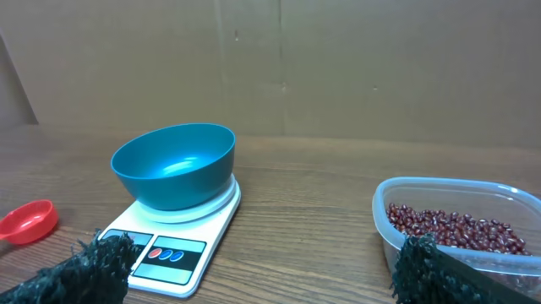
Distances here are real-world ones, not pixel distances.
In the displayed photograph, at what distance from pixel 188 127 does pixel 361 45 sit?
0.36 m

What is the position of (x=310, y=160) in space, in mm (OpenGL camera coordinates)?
(83, -18, -534)

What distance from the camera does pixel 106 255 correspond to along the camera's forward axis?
0.08 m

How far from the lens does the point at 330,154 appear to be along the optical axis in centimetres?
55.2

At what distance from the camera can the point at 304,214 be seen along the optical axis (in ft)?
1.28

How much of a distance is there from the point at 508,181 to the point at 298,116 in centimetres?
38.6

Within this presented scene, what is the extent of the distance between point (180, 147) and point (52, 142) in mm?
503

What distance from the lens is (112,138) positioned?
711 mm

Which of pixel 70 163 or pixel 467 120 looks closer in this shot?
pixel 467 120

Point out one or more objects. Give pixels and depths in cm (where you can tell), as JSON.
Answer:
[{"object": "bright blue bowl", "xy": [174, 165], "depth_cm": 45.1}, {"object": "white scale", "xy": [183, 245], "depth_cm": 32.3}, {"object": "clear plastic tub", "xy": [507, 196]}, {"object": "brown cardboard wall", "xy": [279, 68], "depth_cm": 59.0}, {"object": "red measuring scoop", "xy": [27, 221], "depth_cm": 38.9}]

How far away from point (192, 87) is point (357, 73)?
1.257 feet

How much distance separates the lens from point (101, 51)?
2.284ft

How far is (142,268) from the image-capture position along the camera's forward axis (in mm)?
301

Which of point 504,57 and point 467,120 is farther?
point 467,120

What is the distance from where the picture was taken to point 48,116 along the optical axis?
847 millimetres

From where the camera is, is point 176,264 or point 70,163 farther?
point 70,163

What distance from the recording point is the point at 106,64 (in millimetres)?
707

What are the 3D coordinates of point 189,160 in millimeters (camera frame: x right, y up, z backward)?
(-131, -16, -459)
